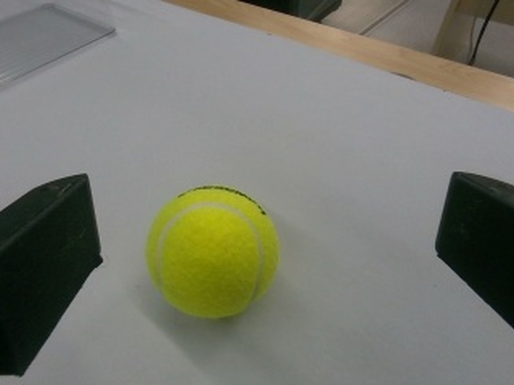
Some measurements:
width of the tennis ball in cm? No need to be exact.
6 centimetres
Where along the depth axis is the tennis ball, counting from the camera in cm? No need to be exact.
15 centimetres
